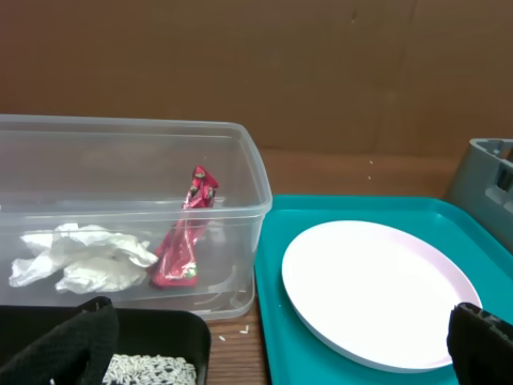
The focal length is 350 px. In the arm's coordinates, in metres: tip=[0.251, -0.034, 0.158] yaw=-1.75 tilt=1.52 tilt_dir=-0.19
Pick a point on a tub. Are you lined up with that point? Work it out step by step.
Tub: at (251, 215)
Going straight down, the gripper lands: below the image
Error right in the image ≈ -0.014 m
Error up in the image ≈ 0.152 m
Image right, in the arm's axes = (cos(yaw), sin(yaw)) = (cos(-1.75), sin(-1.75)) = (-0.178, -0.984)
Image up, in the arm's axes = (-sin(yaw), cos(yaw)) = (0.984, -0.178)
Move = error right × image right + error up × image up = -0.014 × (-0.178, -0.984) + 0.152 × (0.984, -0.178) = (0.152, -0.013) m
New position = tip + move = (0.251, -0.034) + (0.152, -0.013) = (0.403, -0.047) m
Length of the move = √(0.152² + (-0.013)²) = 0.153 m
Lined up (within 0.02 m)? 0.153 ≥ 0.02, so no
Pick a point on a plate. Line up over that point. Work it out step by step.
Plate: at (381, 288)
Going straight down, the gripper lands: below the image
Error right in the image ≈ 0.117 m
Error up in the image ≈ 0.185 m
Image right, in the arm's axes = (cos(yaw), sin(yaw)) = (cos(-1.75), sin(-1.75)) = (-0.178, -0.984)
Image up, in the arm's axes = (-sin(yaw), cos(yaw)) = (0.984, -0.178)
Move = error right × image right + error up × image up = 0.117 × (-0.178, -0.984) + 0.185 × (0.984, -0.178) = (0.161, -0.148) m
New position = tip + move = (0.251, -0.034) + (0.161, -0.148) = (0.412, -0.182) m
Length of the move = √(0.161² + (-0.148)²) = 0.219 m
Lined up before moving (within 0.02 m)? 0.219 ≥ 0.02, so no
